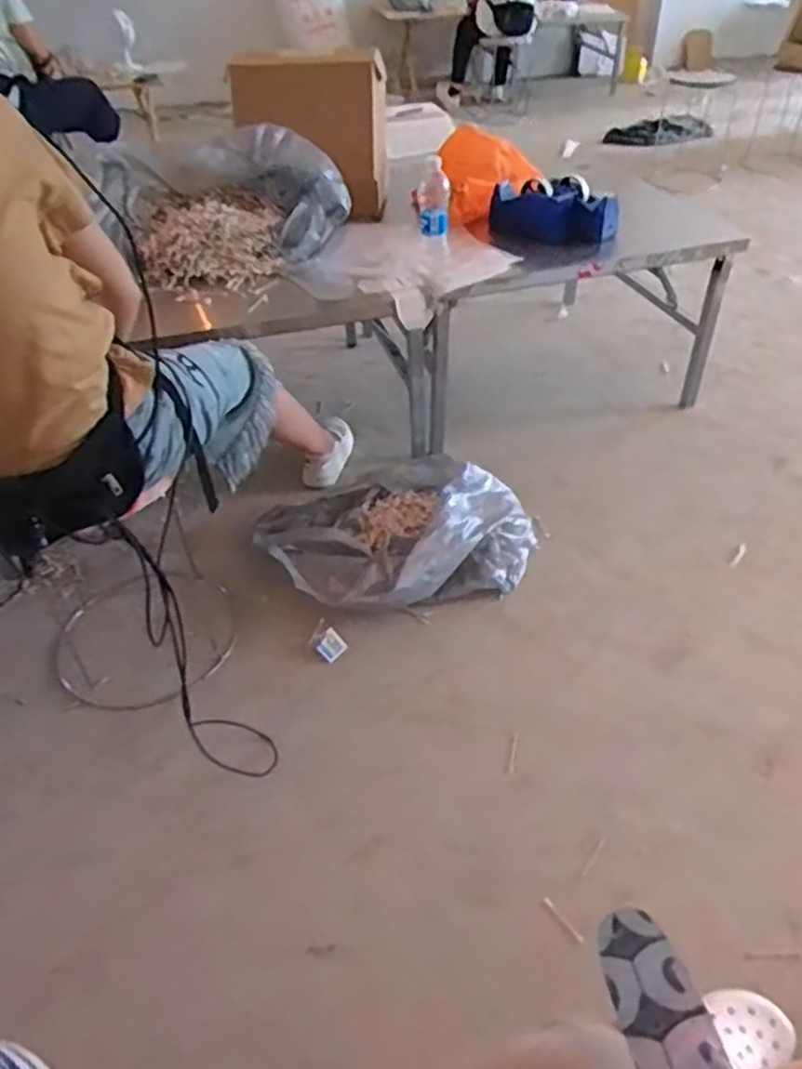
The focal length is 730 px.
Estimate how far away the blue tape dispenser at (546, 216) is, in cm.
176.9
